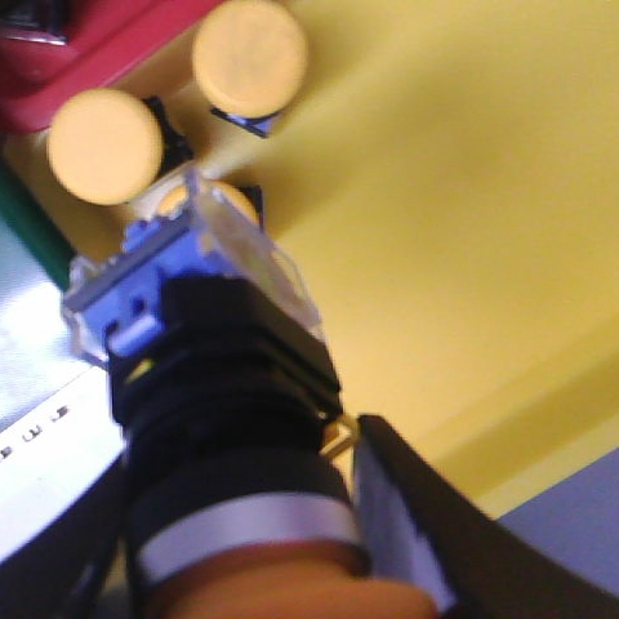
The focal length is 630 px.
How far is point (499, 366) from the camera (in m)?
0.302
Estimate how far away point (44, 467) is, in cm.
32.1
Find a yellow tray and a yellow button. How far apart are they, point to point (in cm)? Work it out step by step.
Yellow tray: at (464, 173), depth ≈ 28.7 cm
Yellow button: at (250, 52), depth ≈ 21.0 cm
Offset in the image plane ≈ 9.9 cm
Depth offset = 28.7 - 21.0 = 7.7 cm
Distance = √(offset in the image plane² + depth offset²) = √(9.9² + 7.7²) = 12.5 cm
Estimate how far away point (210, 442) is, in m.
0.088
